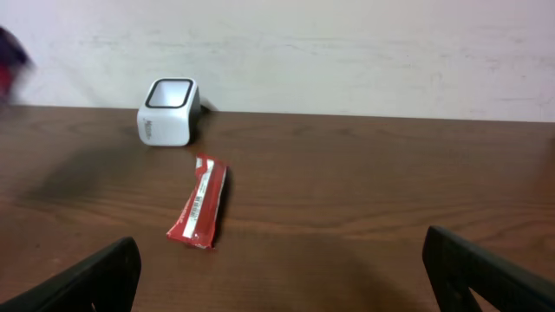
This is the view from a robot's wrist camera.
Input: How far does the hand need to go straight ahead to be even with the package at [192, 230]?
Output: 15.7 centimetres
Input: How big is the sideways gap from the hand to the package at [192, 230], and which way?
Output: left by 8.6 centimetres
